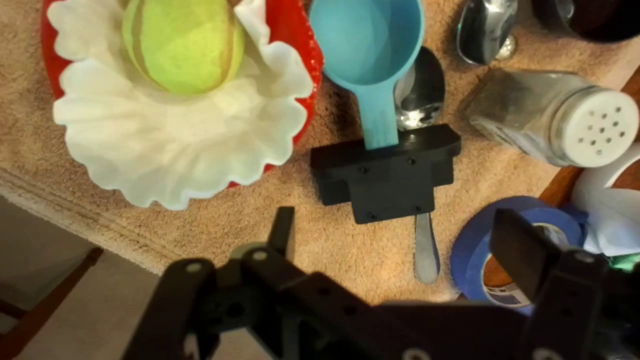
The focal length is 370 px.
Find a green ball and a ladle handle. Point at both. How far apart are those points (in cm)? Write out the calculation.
Green ball: pixel (183, 34), depth ~ 18.1 cm
Ladle handle: pixel (376, 104), depth ~ 23.2 cm
Offset across the image ~ 10.6 cm
Depth offset = 23.2 - 18.1 = 5.1 cm
Total distance = sqrt(offset across the image**2 + depth offset**2) = sqrt(10.6**2 + 5.1**2) = 11.8 cm
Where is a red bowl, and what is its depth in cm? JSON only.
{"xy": [287, 20], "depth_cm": 19.6}
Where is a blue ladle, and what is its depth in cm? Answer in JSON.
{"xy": [370, 30], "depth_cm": 23.4}
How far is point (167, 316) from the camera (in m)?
0.088
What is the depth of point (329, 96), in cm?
26.1
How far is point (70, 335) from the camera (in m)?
1.173
